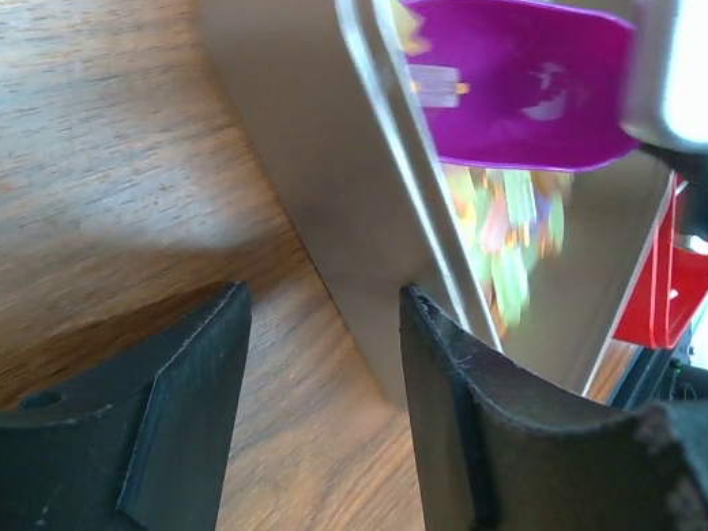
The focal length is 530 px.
Q1. tcp to the purple scoop along the approach axis, how far
A1. roughly 8.8 centimetres

Q2. can u tell if the purple scoop is left or right of gripper
A2. right

